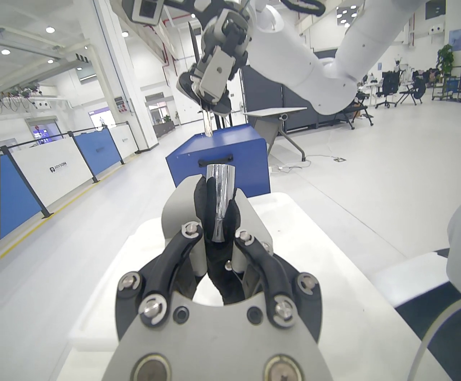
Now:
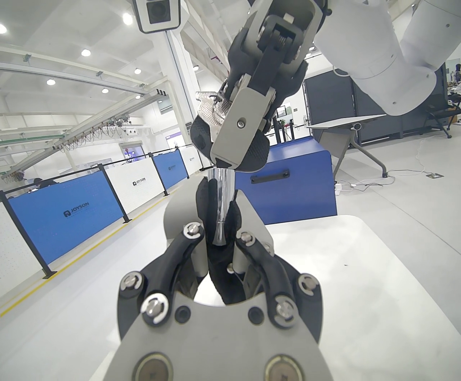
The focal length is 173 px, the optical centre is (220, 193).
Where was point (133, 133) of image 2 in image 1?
[44, 106]
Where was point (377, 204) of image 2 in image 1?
[298, 183]
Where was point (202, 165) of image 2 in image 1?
[138, 147]
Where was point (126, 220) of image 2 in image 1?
[45, 215]
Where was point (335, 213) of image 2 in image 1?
[269, 191]
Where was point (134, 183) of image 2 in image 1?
[51, 169]
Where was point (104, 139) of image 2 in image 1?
[5, 113]
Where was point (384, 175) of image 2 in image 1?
[303, 159]
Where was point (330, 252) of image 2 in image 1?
[267, 223]
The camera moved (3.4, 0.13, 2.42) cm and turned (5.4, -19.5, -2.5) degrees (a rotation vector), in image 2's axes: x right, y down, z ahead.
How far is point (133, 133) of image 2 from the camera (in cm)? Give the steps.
Same point in image 1: (44, 106)
Lens distortion: too large to triangulate
Depth by eye ≈ 586.8 cm
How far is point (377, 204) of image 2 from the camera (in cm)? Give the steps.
Same point in image 1: (298, 183)
Lens distortion: too large to triangulate
Depth by eye ≈ 156.9 cm
